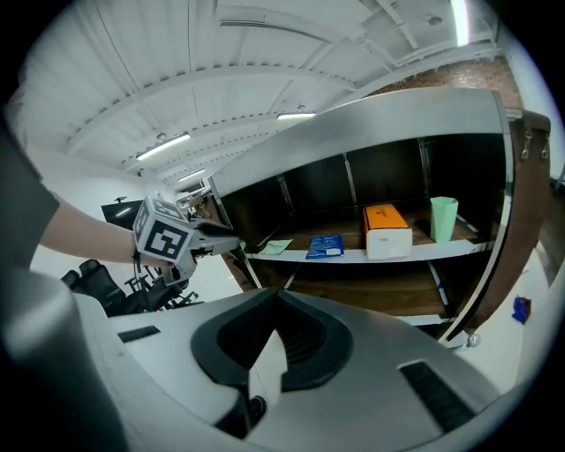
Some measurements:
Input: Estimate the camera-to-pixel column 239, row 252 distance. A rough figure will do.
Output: 48 centimeters.
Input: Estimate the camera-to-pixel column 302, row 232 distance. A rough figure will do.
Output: 52 centimeters.
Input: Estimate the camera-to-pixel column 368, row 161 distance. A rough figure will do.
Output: 50 centimeters.
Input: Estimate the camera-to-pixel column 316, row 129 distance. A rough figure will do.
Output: 20 centimeters.
